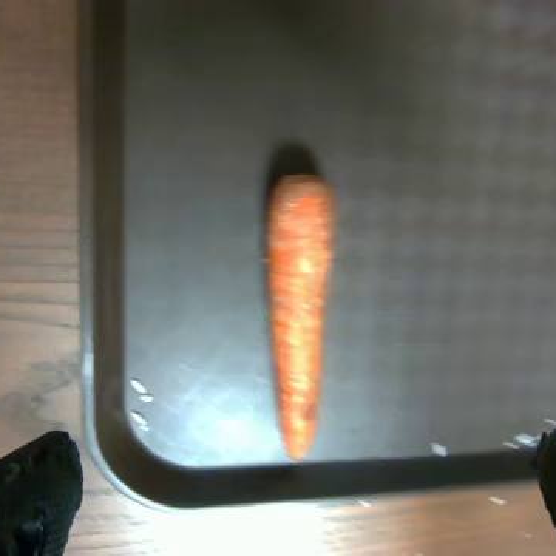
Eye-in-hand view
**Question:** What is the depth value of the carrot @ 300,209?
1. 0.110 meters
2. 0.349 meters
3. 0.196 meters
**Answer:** 3

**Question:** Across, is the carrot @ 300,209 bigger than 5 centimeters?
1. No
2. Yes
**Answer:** 1

